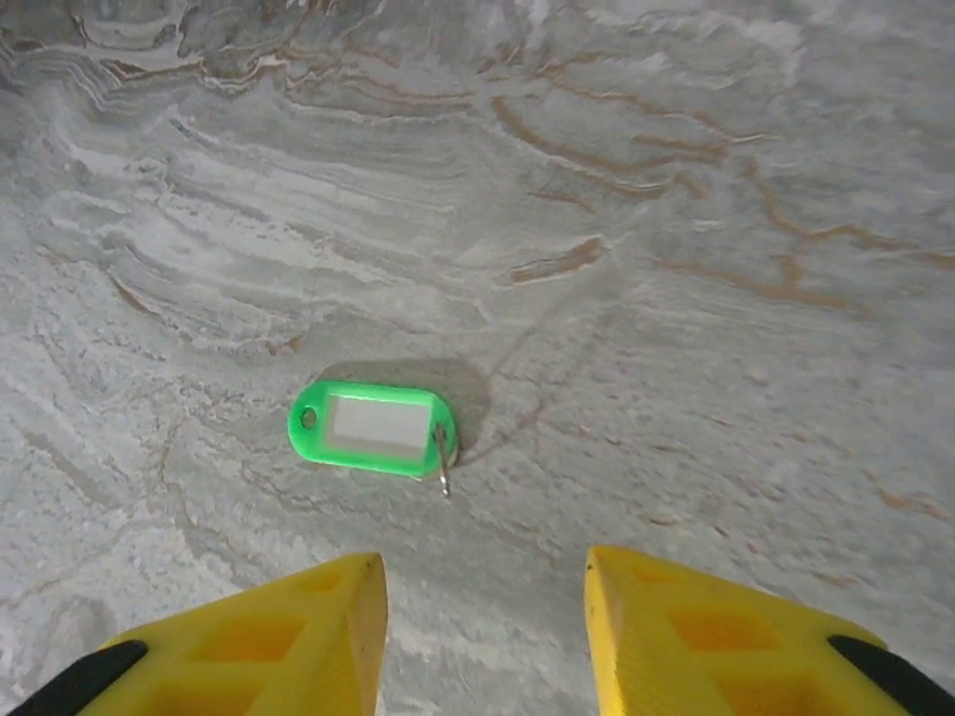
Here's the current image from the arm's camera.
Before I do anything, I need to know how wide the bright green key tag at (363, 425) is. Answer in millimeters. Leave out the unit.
22
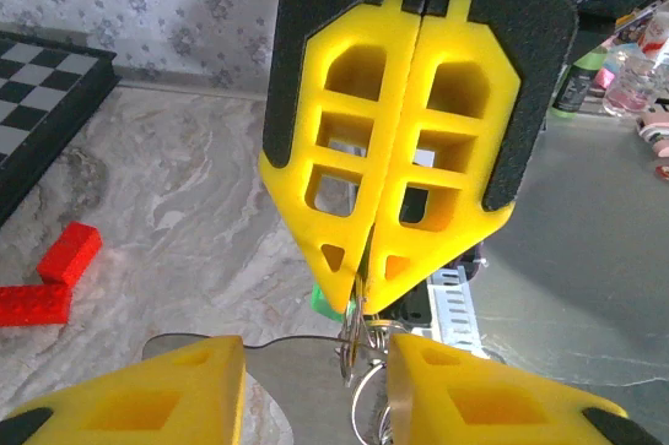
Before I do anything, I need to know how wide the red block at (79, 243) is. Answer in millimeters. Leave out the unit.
37
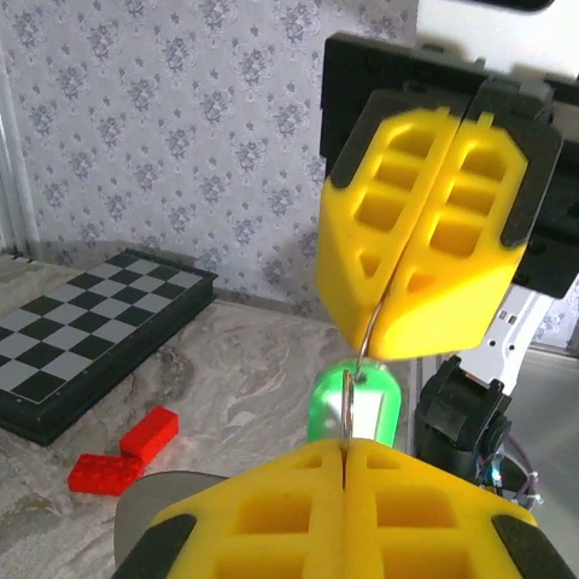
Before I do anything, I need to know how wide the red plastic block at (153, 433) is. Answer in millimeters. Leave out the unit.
36
